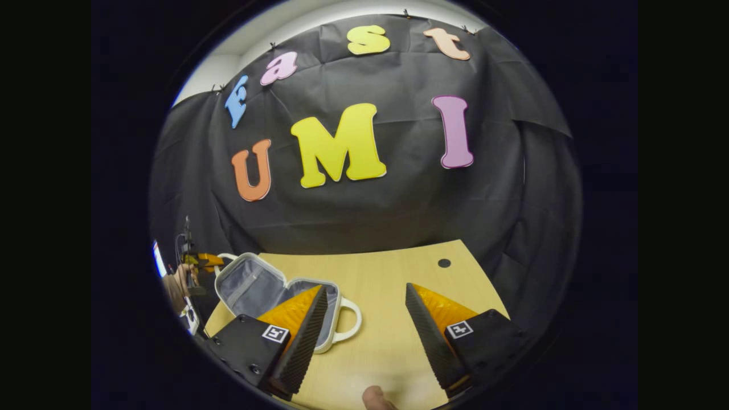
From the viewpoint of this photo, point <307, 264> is 84.9 centimetres away.
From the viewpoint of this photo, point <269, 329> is 7.3 centimetres away.
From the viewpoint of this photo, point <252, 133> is 70.1 centimetres away.
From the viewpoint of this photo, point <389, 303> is 56.5 centimetres away.
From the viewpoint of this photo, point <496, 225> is 75.8 centimetres away.
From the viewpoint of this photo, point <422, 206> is 75.8 centimetres away.
